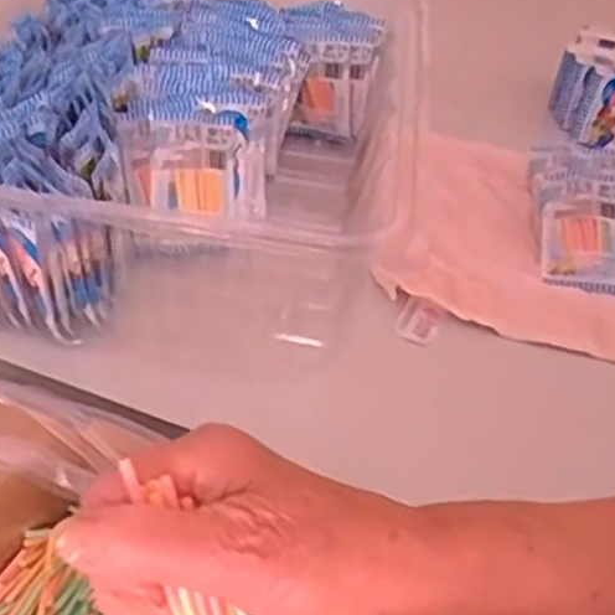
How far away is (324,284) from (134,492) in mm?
334

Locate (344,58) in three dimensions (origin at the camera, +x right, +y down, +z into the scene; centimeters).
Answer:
(3.1, -21.3, 74.8)

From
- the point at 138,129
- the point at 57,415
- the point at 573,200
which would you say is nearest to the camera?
the point at 57,415

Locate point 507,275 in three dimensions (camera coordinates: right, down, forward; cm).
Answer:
(15.2, -2.4, 67.7)

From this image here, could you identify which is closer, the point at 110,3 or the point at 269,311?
the point at 269,311

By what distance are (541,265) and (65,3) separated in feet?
1.467

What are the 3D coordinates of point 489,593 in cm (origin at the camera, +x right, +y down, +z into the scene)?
(6.1, 9.6, 30.1)

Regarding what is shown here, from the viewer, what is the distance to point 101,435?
0.492 meters

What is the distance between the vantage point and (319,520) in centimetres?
28.1

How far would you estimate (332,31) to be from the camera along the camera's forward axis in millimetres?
747

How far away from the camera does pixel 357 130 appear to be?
80.3cm

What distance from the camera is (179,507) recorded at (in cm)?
28.1

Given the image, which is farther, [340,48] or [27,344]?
[340,48]

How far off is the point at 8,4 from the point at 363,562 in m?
0.562

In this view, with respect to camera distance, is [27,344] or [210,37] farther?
[210,37]

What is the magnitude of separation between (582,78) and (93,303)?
0.560 metres

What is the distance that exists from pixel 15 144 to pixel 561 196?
418 mm

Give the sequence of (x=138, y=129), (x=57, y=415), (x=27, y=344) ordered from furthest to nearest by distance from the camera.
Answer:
(x=138, y=129) → (x=27, y=344) → (x=57, y=415)

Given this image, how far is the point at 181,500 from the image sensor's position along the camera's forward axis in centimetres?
28.8

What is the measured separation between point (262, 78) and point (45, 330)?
27.6 centimetres

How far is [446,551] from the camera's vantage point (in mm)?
288

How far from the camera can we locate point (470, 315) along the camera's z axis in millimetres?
630

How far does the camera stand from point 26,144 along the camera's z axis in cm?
55.4
